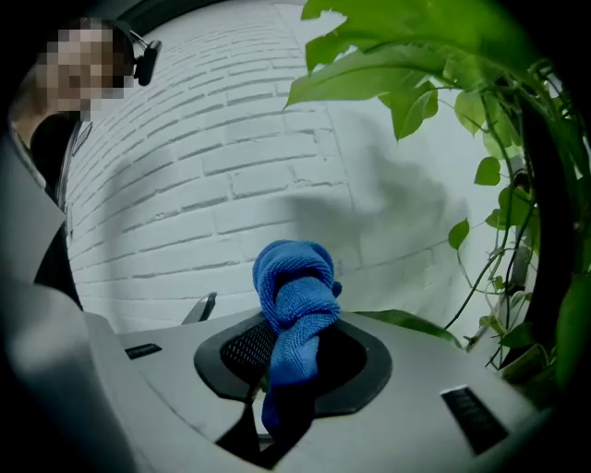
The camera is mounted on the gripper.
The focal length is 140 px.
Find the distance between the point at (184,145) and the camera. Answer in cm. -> Close to 25.6 cm.
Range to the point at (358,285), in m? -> I'd estimate 0.314 m.
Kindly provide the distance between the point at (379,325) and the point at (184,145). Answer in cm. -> About 47.0 cm.
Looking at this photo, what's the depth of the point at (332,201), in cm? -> Depth: 29.6 cm.
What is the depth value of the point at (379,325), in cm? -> I'd estimate 6.5 cm.
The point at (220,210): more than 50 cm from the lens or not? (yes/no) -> No.
